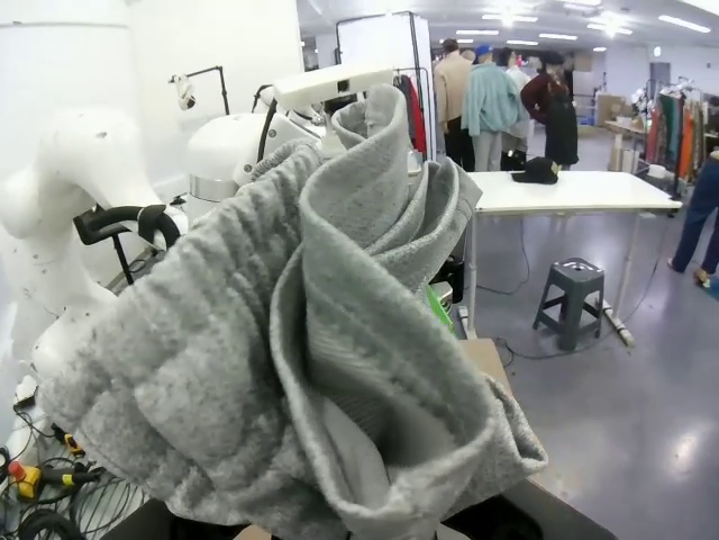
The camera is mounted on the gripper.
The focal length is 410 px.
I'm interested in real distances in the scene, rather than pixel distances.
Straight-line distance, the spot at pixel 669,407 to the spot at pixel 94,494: 7 feet.
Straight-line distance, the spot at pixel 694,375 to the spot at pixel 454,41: 12 feet.
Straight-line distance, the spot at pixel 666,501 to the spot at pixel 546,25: 20 feet.
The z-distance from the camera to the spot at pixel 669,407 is 5 feet.
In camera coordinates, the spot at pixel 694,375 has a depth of 5 feet.
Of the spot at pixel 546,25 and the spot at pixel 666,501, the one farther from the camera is the spot at pixel 546,25.
